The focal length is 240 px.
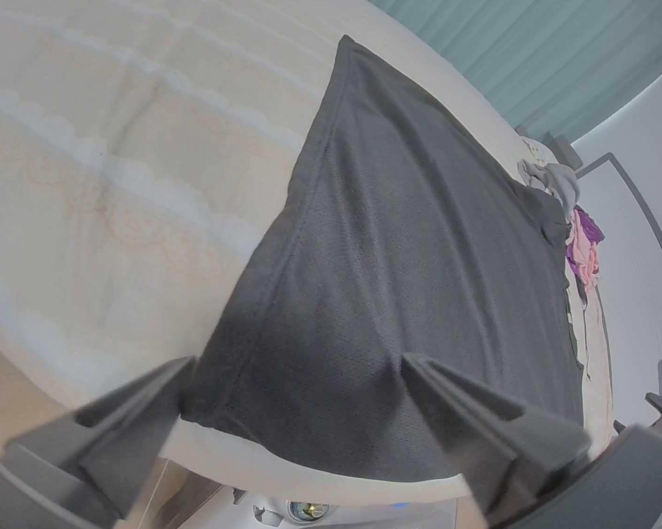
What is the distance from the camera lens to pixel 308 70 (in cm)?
18.4

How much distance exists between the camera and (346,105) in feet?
0.600

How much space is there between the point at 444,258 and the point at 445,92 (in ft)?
1.555

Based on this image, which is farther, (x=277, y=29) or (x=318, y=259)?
(x=277, y=29)

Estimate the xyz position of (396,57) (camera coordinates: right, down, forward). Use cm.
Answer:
(13.5, -38.0, 35.9)

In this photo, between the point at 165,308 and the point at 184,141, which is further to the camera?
the point at 184,141

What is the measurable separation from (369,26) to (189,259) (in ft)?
2.064

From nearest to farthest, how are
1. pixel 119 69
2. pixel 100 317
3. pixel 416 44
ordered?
pixel 100 317 < pixel 119 69 < pixel 416 44

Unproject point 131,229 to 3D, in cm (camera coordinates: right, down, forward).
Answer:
(-7.9, -1.3, 7.8)

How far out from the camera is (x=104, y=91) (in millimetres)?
80

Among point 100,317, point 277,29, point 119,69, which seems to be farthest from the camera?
point 277,29

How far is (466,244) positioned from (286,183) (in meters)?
0.165

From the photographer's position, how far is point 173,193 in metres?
0.091

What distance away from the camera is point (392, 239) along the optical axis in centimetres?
15.0

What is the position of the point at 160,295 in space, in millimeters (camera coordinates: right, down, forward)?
(-63, 13, 78)

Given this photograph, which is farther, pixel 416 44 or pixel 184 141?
pixel 416 44

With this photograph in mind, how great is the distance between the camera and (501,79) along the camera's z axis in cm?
110.6

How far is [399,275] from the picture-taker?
143mm

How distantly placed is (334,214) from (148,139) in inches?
4.17

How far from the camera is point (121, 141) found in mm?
82

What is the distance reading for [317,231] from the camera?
12.2 centimetres

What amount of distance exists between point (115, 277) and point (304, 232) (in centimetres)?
8.6

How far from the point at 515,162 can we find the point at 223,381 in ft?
2.631
